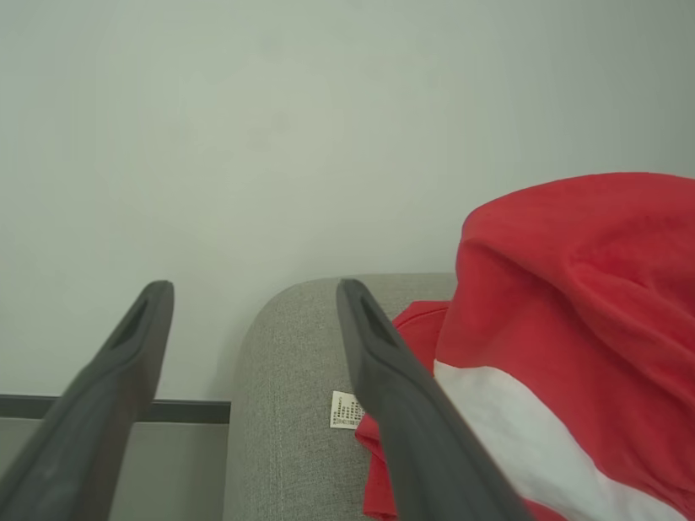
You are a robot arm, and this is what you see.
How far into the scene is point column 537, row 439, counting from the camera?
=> 150 mm
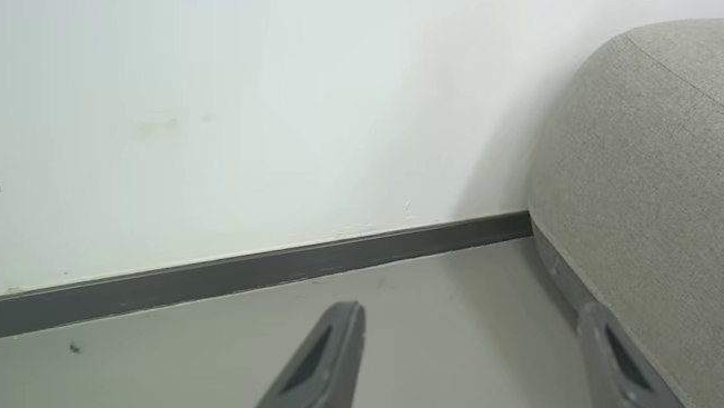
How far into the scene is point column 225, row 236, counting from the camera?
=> 610 mm
